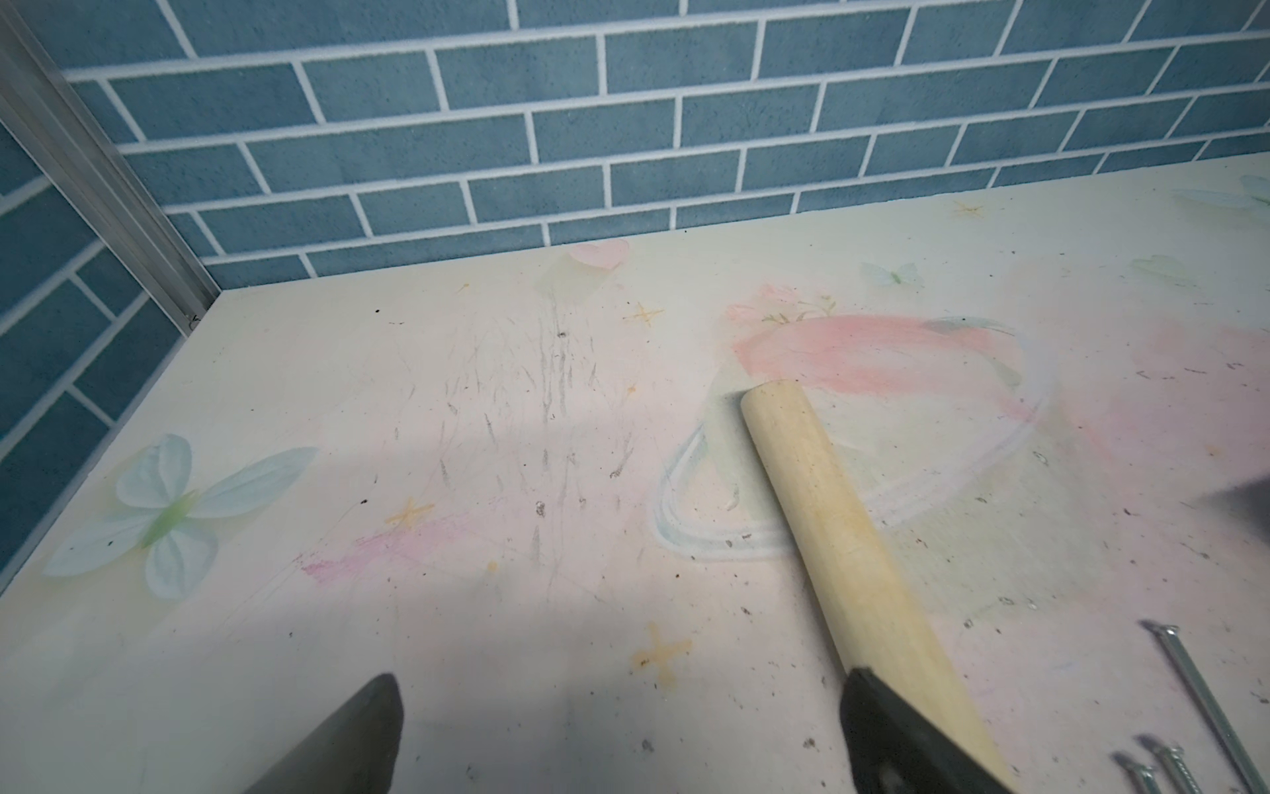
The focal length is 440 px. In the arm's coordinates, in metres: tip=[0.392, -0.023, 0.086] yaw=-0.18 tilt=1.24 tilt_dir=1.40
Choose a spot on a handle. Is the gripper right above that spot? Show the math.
Handle: at (825, 524)
Spot straight below the gripper: (627, 755)
Error right in the image ≈ 0.084 m
Error up in the image ≈ 0.071 m
Image right, in the arm's axes = (cos(yaw), sin(yaw)) = (cos(-0.18), sin(-0.18)) = (0.984, -0.179)
Image up, in the arm's axes = (-sin(yaw), cos(yaw)) = (0.179, 0.984)
Move = error right × image right + error up × image up = 0.084 × (0.984, -0.179) + 0.071 × (0.179, 0.984) = (0.095, 0.055) m
Target = tip + move = (0.392, -0.023) + (0.095, 0.055) = (0.487, 0.032) m
Distance to move = √(0.095² + 0.055²) = 0.110 m
Lined up (within 0.02 m)? 0.110 ≥ 0.02, so no
